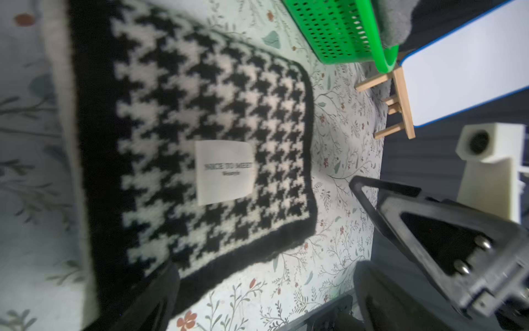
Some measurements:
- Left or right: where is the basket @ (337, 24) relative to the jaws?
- right
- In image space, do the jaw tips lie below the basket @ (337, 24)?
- yes
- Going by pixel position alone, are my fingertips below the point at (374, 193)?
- yes
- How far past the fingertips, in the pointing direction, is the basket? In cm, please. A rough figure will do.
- 21 cm
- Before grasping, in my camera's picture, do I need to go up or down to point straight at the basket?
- up
